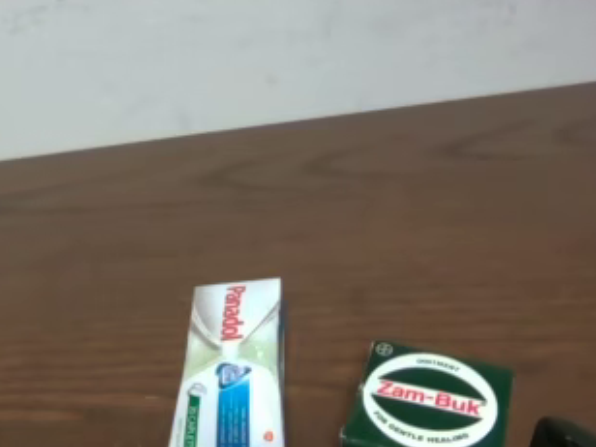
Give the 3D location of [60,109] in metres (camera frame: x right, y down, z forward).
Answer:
(-0.228, -0.110, 0.580)

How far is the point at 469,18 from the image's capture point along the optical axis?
0.585m

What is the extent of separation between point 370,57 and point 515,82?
140 mm

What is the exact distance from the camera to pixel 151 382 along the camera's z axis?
0.332 metres

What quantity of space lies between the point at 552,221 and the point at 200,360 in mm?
260

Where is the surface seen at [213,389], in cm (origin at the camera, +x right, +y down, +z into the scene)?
(-3.9, 7.7, 28.6)

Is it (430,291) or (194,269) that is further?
(194,269)

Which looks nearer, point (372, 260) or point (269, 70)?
point (372, 260)

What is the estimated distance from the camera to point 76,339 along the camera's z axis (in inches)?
14.37

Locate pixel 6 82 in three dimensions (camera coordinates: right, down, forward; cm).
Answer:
(-27.4, -13.4, 56.1)

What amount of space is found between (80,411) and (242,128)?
1.157 feet

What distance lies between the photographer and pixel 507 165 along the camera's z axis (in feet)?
1.657

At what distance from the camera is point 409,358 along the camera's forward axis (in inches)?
12.00

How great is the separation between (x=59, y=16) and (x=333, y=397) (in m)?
0.419

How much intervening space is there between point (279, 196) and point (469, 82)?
238 millimetres

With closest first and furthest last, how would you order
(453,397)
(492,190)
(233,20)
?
(453,397), (492,190), (233,20)

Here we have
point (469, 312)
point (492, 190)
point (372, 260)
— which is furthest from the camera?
point (492, 190)

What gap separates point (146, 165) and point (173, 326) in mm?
230

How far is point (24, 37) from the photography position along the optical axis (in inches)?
21.40

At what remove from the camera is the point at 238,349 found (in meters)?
0.304

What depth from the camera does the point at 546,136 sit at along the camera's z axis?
0.541 metres

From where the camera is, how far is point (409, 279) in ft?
1.295

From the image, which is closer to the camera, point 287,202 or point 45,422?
point 45,422
